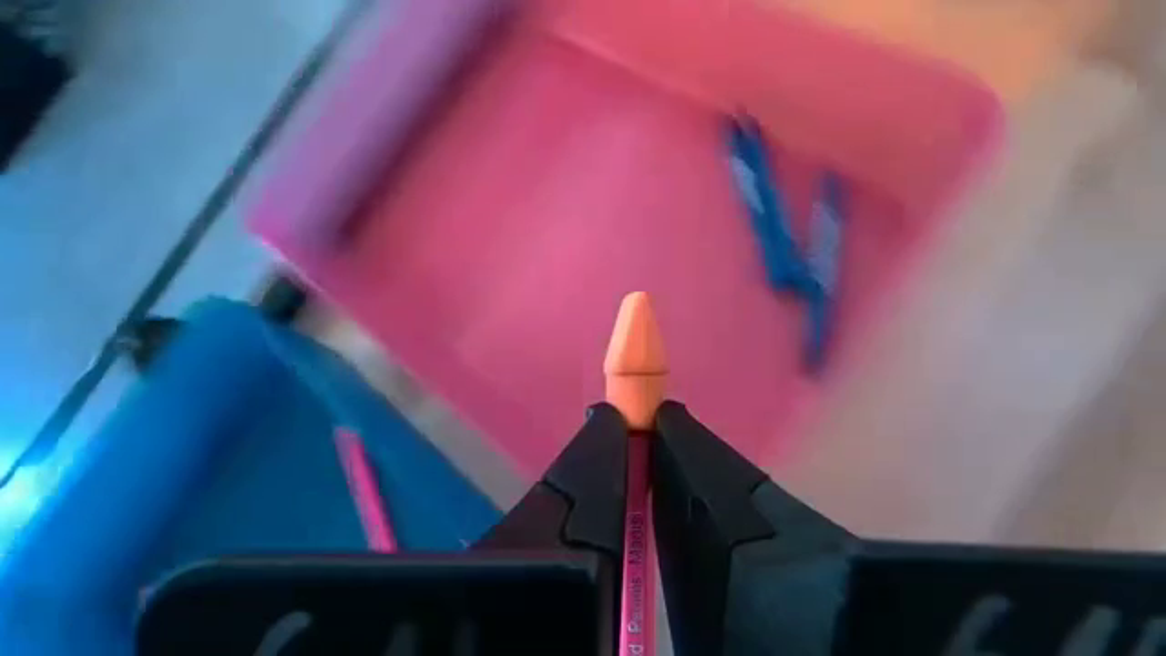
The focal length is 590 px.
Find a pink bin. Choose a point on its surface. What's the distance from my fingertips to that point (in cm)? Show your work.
Where the fingertips would meet: at (642, 437), depth ~ 11.0 cm
Pink bin: at (556, 203), depth ~ 29.1 cm
Ahead = object depth - fingertip depth = 29.1 - 11.0 = 18.1 cm
Right of the fingertips ~ -2.5 cm
Down from the fingertips ~ -8.3 cm
Total distance = sqrt(ahead**2 + right**2 + down**2) = sqrt(18.1**2 + (-2.5)**2 + (-8.3)**2) = 20.1 cm
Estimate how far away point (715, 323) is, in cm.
25.2
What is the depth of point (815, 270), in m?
0.240
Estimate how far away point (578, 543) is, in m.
0.060
